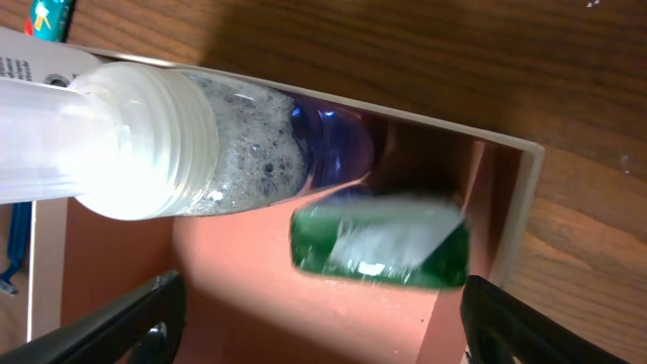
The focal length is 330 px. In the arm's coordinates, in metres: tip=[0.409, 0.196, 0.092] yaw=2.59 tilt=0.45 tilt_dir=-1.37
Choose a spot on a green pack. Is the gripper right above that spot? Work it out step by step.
Green pack: at (379, 243)
Spot straight below the gripper: (332, 283)
Offset right in the image ≈ 0.015 m
Offset up in the image ≈ 0.015 m
Image right, in the arm's axes = (cos(yaw), sin(yaw)) = (cos(2.59), sin(2.59)) = (-0.852, 0.524)
Image up, in the arm's axes = (-sin(yaw), cos(yaw)) = (-0.524, -0.852)
Move = offset right × image right + offset up × image up = 0.015 × (-0.852, 0.524) + 0.015 × (-0.524, -0.852) = (-0.021, -0.005) m
Target = tip + move = (0.409, 0.196) + (-0.021, -0.005) = (0.388, 0.191) m
Distance to move = √((-0.021)² + (-0.005)²) = 0.022 m
Lined up (within 0.02 m)? 0.022 ≥ 0.02, so no
